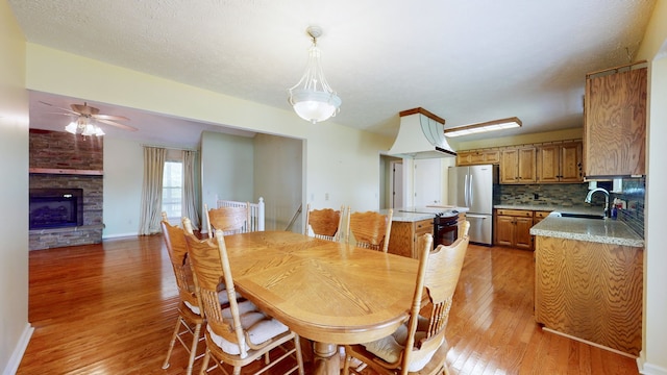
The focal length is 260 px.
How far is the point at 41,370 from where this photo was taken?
167 cm

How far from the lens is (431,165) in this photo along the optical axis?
546cm

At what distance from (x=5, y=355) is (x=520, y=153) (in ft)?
22.5

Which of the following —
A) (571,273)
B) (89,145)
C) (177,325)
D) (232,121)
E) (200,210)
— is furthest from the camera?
(200,210)

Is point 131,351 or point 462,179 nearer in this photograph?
point 131,351

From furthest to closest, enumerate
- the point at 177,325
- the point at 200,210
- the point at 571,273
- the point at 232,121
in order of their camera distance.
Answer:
the point at 200,210 → the point at 232,121 → the point at 571,273 → the point at 177,325

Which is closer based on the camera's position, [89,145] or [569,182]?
[569,182]

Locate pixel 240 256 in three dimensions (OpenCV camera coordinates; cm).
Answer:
(-62, 46, 169)

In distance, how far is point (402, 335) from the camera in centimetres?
122

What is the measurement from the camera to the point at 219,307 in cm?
120

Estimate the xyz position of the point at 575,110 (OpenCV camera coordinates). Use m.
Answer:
(3.32, -1.05, 3.50)

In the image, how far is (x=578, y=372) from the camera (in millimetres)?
1647

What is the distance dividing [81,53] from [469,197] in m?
5.98

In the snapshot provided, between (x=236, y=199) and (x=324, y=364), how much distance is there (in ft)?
18.9

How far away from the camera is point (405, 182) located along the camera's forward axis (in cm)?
537

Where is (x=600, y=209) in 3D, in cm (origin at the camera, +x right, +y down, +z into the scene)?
(442, 37, 423)

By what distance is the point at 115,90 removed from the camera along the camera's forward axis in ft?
7.63

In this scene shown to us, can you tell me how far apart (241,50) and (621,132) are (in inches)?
114

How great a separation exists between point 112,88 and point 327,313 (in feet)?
9.07

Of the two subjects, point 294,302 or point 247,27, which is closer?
point 294,302

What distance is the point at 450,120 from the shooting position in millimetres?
3994

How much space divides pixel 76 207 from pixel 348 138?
6026 mm

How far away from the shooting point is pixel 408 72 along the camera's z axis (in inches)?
94.0
